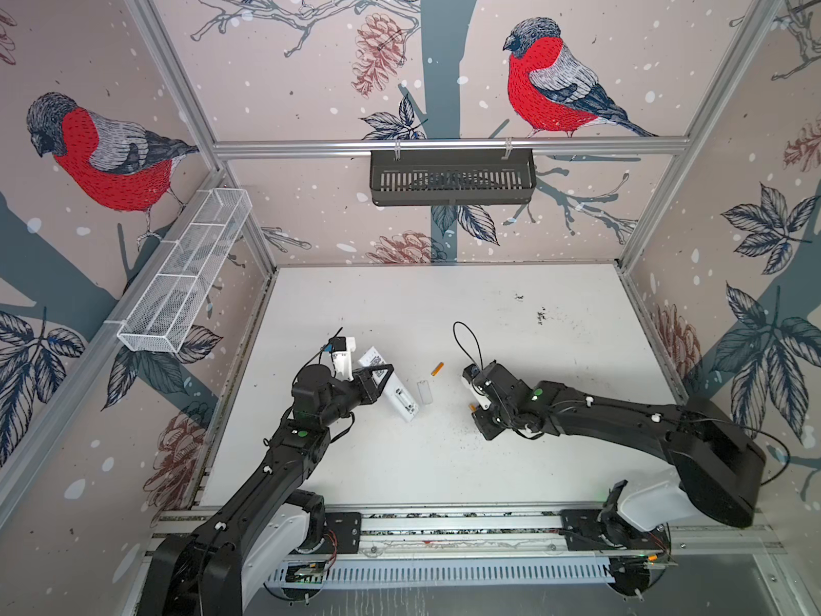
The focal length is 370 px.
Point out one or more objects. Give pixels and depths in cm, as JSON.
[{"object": "white perforated cable duct", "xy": [447, 569], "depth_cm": 71.2}]
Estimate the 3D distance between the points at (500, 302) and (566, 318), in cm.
19.9
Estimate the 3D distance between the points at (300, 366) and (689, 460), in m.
0.544
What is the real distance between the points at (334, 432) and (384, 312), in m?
0.464
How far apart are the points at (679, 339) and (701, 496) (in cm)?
67.1
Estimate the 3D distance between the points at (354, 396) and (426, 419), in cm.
25.3
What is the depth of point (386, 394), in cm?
80.9
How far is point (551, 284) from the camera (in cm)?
119.5
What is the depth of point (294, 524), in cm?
60.7
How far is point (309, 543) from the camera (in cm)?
68.8
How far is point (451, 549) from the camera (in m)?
0.732
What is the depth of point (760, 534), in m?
0.743
